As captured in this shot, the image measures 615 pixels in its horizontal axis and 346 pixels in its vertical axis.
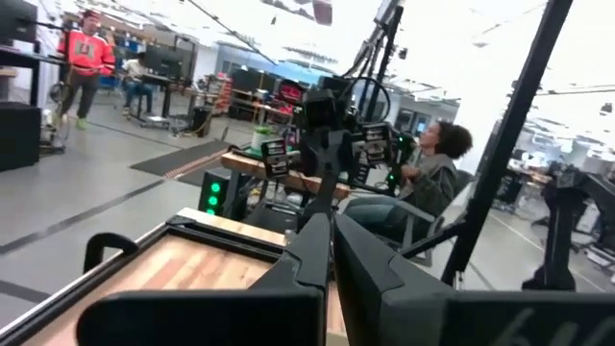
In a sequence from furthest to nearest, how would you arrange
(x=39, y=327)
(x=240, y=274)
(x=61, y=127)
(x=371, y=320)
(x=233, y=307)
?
(x=61, y=127) → (x=240, y=274) → (x=39, y=327) → (x=371, y=320) → (x=233, y=307)

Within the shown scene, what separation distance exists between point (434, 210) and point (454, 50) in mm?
3745

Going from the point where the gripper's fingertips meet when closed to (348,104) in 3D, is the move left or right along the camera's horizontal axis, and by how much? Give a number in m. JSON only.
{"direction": "right", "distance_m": 0.048}

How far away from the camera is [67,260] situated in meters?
1.930

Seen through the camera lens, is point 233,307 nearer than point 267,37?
Yes

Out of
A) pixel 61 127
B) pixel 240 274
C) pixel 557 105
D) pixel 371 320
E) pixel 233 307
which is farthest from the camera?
pixel 557 105

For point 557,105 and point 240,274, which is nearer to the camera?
point 240,274

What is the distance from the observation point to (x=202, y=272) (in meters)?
0.691

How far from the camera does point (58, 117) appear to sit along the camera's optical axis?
380.8 cm

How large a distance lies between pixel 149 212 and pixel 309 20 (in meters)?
4.123

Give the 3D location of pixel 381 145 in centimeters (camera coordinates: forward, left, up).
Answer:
(46.1, -10.6, 4.4)

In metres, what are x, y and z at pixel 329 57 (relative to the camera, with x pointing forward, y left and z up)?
(5.376, -0.342, 2.045)

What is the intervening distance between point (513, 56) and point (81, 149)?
5982mm

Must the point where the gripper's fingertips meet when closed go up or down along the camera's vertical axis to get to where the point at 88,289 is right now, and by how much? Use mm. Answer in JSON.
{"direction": "down", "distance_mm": 184}

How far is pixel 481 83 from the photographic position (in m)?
4.650

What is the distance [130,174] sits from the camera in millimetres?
3496

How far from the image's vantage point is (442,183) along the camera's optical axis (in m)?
2.172

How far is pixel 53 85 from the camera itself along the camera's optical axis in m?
3.810

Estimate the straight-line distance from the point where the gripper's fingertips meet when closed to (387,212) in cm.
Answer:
210.8

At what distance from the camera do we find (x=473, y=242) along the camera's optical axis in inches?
29.50

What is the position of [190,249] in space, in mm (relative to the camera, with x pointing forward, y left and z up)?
(769, 294, -183)

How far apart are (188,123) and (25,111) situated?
2877 mm

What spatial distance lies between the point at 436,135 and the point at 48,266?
8.908 feet

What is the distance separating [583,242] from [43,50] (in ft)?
25.701

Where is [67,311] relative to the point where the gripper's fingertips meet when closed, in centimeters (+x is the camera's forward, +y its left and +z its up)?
(38.7, 40.0, -20.1)

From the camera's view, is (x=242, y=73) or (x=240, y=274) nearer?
(x=240, y=274)

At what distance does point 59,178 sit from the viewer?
299.5 centimetres
